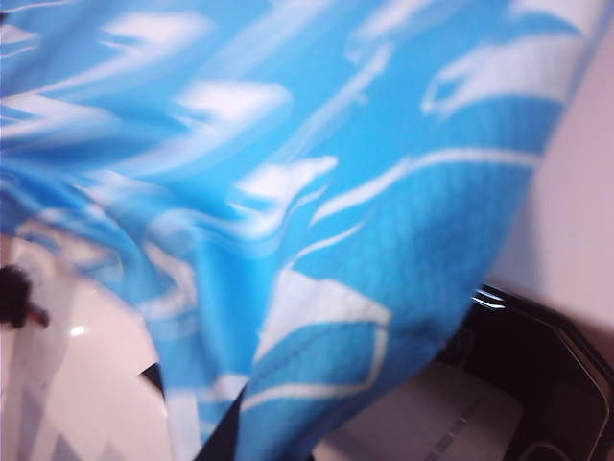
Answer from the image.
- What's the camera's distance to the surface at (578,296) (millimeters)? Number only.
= 181
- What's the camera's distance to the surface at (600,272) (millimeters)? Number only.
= 176
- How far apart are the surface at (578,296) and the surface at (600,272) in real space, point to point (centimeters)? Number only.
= 1.3
